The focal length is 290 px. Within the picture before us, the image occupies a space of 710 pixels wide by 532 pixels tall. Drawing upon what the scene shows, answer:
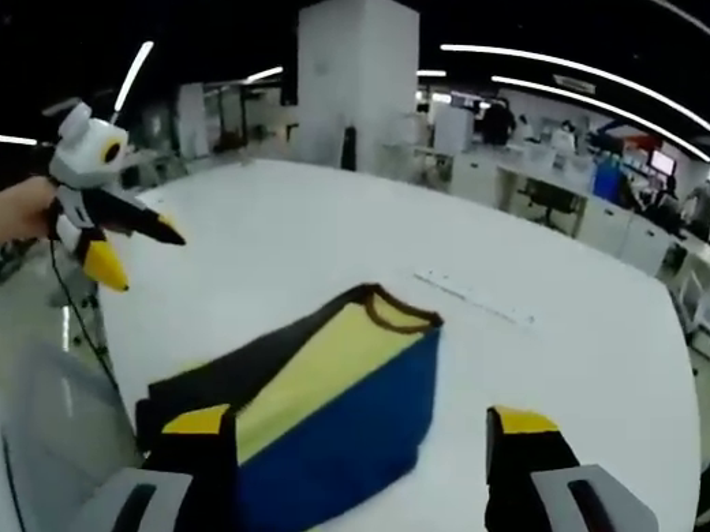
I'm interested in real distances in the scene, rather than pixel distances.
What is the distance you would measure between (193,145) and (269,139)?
1778 mm

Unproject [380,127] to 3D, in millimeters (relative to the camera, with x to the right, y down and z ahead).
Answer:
(262, -1489, 2850)

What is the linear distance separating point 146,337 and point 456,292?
592 millimetres

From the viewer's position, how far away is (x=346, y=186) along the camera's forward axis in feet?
3.88

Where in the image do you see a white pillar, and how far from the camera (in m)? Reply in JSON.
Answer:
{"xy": [359, 72], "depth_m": 2.471}

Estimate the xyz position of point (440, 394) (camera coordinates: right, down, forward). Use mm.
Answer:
(112, 168, 342)

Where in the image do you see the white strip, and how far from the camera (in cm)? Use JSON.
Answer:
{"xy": [475, 296], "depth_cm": 53.0}

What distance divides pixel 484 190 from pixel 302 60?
2614mm

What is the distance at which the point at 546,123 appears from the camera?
5.07 m

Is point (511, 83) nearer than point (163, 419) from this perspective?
No

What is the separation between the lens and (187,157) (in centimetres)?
506.7

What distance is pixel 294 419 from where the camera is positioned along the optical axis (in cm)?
29.4

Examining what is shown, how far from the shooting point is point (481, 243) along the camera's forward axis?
73.7cm

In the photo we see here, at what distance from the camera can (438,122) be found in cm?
225.4

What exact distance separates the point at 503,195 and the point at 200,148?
18.940ft

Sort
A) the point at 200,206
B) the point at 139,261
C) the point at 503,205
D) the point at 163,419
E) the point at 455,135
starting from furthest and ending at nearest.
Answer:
the point at 503,205, the point at 455,135, the point at 200,206, the point at 139,261, the point at 163,419

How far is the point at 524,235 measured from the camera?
0.81 m

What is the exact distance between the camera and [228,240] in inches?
29.21

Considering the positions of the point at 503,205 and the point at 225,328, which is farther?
the point at 503,205
